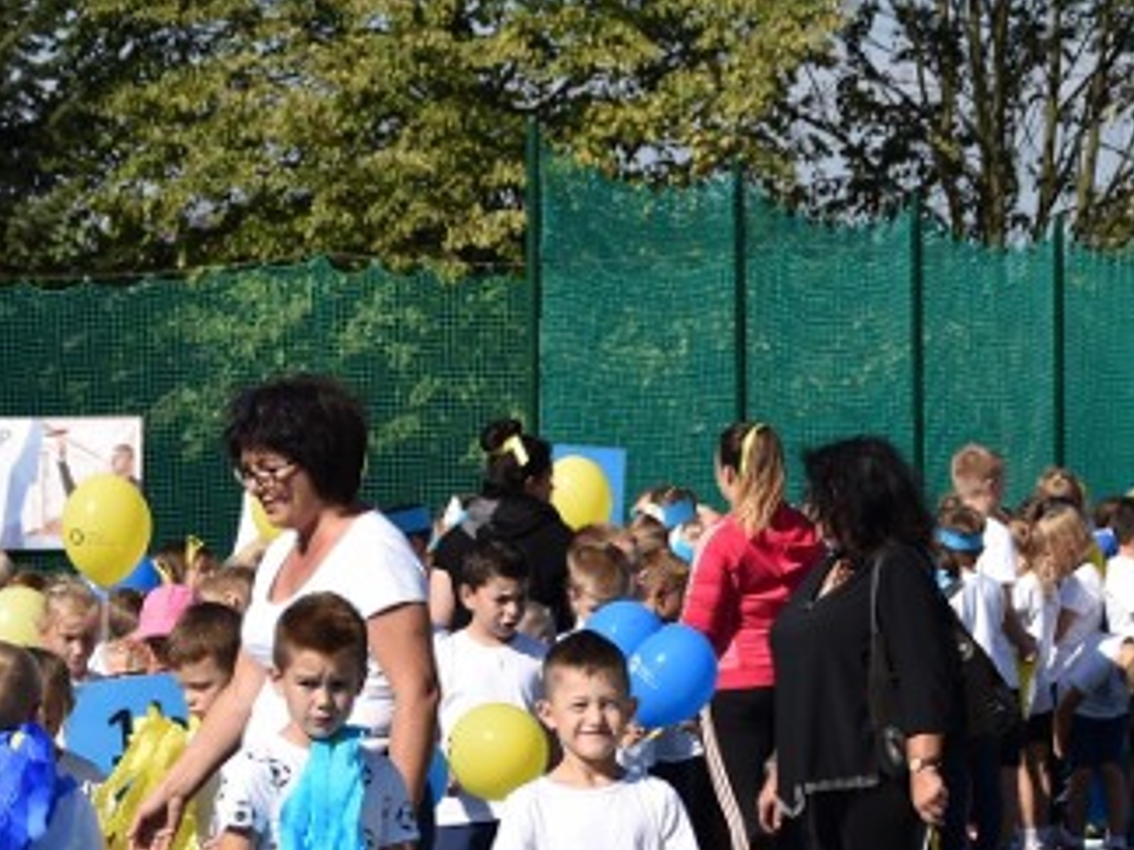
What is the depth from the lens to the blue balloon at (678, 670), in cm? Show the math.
Opposite edges: (673, 621), (673, 728)
True size across the view ≈ 32.8 cm
Apparent size = 728 - 621 = 107 px
Focal length ≈ 3580 px
Distance = focal length × true size / apparent size = 3580 × 32.8 / 107 = 1097.4 cm
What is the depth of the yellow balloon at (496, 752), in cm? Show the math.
Opposite edges: (444, 752), (549, 752)
True size across the view ≈ 26.3 cm
Apparent size = 549 - 444 = 105 px
Distance = focal length × true size / apparent size = 3580 × 26.3 / 105 = 896.7 cm
